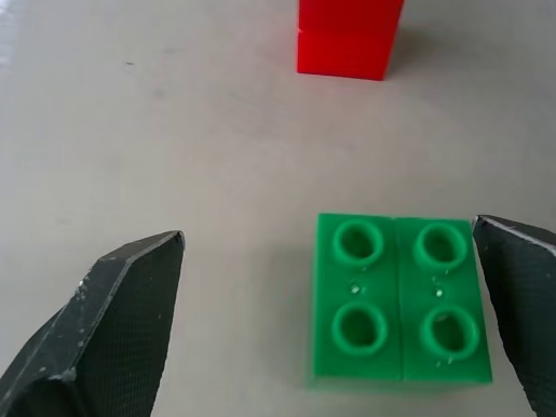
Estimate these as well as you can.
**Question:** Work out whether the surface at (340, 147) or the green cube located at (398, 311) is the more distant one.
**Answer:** The surface at (340, 147)

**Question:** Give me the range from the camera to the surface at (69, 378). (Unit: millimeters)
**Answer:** 57 mm

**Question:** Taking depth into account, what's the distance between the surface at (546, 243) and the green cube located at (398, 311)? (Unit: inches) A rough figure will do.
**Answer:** 1 in

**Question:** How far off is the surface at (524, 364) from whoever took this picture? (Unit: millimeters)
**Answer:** 79 mm

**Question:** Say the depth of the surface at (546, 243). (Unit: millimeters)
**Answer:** 72 mm

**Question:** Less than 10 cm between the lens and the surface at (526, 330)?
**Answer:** Yes

